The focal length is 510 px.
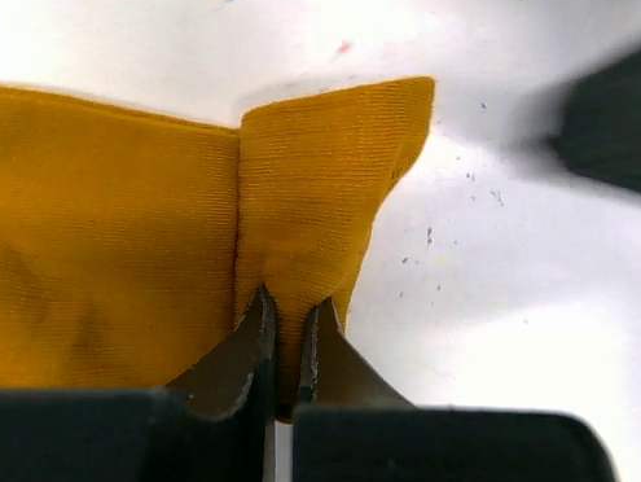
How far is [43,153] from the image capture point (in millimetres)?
127

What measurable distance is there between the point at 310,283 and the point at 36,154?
7.7 cm

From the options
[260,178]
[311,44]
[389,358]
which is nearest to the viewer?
[260,178]

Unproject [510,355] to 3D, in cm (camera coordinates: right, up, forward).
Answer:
(8.8, -5.3, 23.5)

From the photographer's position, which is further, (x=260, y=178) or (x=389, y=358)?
(x=389, y=358)

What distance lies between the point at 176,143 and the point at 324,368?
0.284ft

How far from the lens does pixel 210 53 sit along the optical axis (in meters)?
0.155

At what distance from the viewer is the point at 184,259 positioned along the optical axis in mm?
148

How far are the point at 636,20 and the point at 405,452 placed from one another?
332 mm

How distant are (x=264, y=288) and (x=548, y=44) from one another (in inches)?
7.56

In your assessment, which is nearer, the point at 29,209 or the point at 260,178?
the point at 29,209

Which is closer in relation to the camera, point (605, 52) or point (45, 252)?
point (45, 252)

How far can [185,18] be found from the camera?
0.150 m

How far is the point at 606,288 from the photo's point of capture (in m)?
0.275

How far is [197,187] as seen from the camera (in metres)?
0.147

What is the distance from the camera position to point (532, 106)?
0.237 meters

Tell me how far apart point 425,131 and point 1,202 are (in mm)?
117

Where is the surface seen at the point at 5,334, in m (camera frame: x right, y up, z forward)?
(-0.078, -0.023, 0.125)

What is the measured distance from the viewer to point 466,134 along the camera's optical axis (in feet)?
0.702

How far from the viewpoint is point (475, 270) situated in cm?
22.0

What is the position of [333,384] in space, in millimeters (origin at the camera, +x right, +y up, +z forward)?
(2, -23, 82)

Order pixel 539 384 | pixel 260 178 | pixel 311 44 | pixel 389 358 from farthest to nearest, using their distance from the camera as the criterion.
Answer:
pixel 539 384 > pixel 389 358 > pixel 311 44 > pixel 260 178
